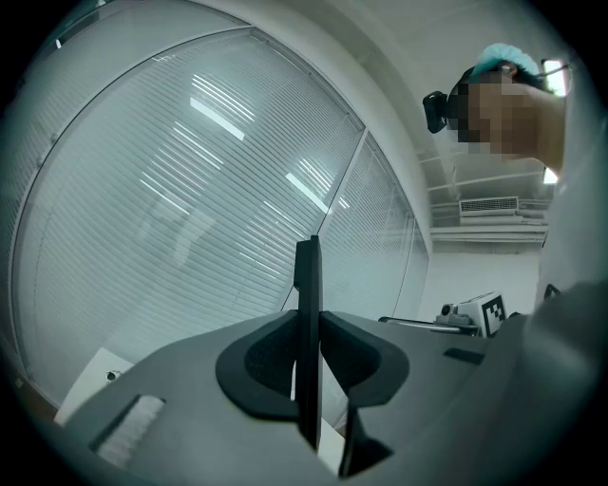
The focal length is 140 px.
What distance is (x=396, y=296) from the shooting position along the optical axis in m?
1.085

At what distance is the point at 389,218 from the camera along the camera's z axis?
0.993m

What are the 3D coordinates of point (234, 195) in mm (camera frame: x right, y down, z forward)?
(-225, -154, 416)

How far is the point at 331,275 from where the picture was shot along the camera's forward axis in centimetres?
65.5

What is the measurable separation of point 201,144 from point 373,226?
37.23 inches

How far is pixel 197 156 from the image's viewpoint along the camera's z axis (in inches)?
13.22

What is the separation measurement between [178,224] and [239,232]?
0.185 m

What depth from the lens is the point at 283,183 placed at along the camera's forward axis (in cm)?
51.6

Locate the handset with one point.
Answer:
[308, 286]

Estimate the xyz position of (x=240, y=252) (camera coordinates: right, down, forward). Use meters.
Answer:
(-0.206, 0.028, 0.436)

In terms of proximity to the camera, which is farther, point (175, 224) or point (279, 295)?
point (279, 295)

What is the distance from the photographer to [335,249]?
670mm

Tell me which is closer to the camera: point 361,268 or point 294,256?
point 294,256

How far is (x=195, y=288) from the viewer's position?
354mm

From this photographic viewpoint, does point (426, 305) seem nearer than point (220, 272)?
No

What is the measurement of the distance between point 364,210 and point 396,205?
532 mm

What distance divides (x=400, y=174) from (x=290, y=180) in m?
1.194

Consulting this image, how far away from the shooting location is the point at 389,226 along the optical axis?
0.998 m
